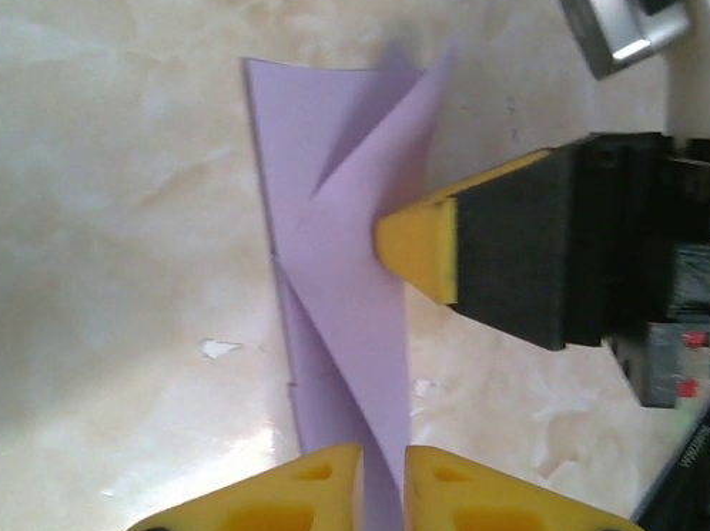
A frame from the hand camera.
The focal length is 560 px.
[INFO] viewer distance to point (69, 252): 13.9 cm
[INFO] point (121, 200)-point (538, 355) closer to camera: point (121, 200)
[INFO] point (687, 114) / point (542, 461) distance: 16.6 cm
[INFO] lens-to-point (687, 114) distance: 15.0 cm
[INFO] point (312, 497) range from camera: 7.3 cm
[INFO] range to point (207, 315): 15.9 cm
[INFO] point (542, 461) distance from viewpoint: 25.1 cm
